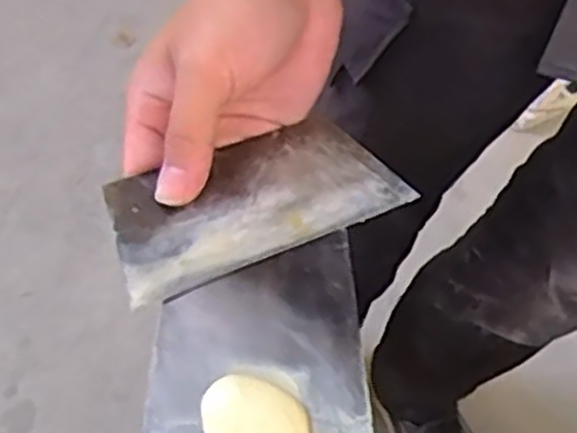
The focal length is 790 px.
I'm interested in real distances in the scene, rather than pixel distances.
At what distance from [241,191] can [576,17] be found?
27.4 cm

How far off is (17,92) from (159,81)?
101.2 centimetres

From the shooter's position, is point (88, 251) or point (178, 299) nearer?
point (178, 299)

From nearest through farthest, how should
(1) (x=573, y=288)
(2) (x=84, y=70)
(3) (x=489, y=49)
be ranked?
(3) (x=489, y=49) < (1) (x=573, y=288) < (2) (x=84, y=70)

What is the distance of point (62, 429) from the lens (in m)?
1.00

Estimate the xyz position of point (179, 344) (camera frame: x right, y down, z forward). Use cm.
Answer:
(-3.9, 4.6, 28.3)

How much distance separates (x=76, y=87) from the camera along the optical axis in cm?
129.2

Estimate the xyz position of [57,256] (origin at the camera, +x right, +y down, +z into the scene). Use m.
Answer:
(-0.320, 0.055, 1.092)

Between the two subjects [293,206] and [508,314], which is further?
[508,314]

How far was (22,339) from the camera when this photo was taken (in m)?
1.04

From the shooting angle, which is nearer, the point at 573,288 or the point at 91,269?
the point at 573,288

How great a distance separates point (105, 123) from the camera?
1.23m

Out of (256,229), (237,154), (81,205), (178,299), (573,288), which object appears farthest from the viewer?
(81,205)

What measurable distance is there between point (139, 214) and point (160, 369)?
80 millimetres

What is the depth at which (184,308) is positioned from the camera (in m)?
0.29

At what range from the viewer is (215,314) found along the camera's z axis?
0.29 m

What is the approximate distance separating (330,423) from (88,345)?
0.84 metres

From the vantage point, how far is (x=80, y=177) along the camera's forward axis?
1143mm

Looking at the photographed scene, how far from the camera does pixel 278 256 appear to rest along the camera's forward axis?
1.041ft

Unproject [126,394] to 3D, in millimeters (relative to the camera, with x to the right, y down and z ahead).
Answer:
(-206, 227, 1010)

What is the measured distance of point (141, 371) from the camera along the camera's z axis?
3.378 ft

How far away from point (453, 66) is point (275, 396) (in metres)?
0.34

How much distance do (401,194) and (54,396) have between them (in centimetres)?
79.4
